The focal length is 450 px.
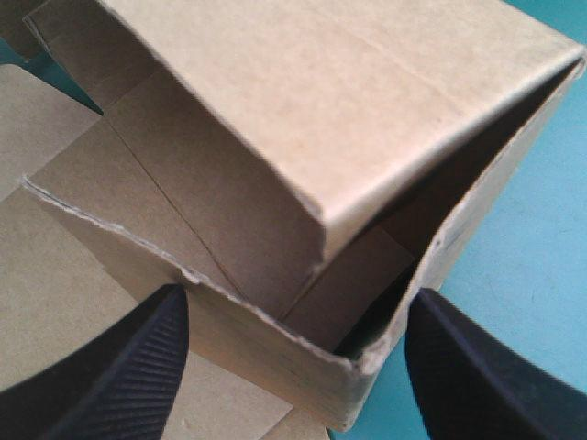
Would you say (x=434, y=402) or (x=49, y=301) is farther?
(x=49, y=301)

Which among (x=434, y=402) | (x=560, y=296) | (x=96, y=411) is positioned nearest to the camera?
(x=96, y=411)

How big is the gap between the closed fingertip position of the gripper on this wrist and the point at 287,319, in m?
0.16

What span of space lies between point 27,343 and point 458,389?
0.972 feet

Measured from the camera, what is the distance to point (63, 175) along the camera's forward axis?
30.8 centimetres

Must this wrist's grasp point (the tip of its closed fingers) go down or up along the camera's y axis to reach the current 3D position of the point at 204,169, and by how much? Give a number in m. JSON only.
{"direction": "up", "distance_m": 0.052}

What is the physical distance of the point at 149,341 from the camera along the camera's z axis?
0.09 m

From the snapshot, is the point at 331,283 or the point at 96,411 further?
the point at 331,283

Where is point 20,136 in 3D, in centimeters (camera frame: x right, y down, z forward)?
(-20.4, -4.7, 34.4)

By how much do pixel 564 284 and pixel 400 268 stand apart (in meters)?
0.09

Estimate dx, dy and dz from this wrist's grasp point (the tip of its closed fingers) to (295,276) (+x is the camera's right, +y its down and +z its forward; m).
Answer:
(0.001, 0.017, 0.163)

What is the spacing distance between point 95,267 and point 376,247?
18.7 cm

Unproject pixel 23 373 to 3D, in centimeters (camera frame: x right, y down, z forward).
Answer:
(-17.1, 11.1, 29.0)

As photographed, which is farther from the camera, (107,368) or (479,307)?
(479,307)

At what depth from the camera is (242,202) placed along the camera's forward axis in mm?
302

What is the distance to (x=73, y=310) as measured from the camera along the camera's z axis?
0.980 feet

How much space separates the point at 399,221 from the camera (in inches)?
10.06

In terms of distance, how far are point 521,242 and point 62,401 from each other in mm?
266

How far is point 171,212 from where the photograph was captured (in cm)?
29.9

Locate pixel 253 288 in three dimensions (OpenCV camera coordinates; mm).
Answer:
(-24, 56, 282)

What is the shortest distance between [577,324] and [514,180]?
0.09 metres

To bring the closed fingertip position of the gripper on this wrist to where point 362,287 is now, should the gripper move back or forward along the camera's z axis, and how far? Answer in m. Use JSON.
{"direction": "forward", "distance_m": 0.156}

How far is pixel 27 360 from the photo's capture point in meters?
0.29

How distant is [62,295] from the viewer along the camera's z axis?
0.30 m

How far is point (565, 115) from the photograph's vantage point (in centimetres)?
29.1

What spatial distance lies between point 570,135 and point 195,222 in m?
0.24

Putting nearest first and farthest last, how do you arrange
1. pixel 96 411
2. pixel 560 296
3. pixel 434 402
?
pixel 96 411 < pixel 434 402 < pixel 560 296
